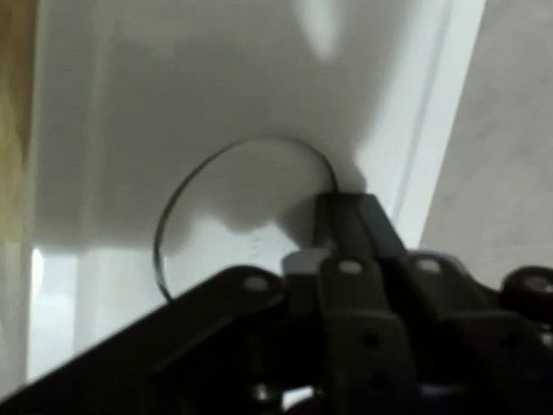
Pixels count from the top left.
[request] Where along the depth axis is the point at x=1, y=334, counting from the camera?
[reply] 33 centimetres or so.
[request] Which one is farther, camera-wise: the point at x=545, y=100 or the point at x=218, y=87?
[reply] It's the point at x=545, y=100.
[request] Order the round button at x=240, y=196 and the point at x=113, y=342 by distance to the camera: which is closest?
[reply] That's the point at x=113, y=342.
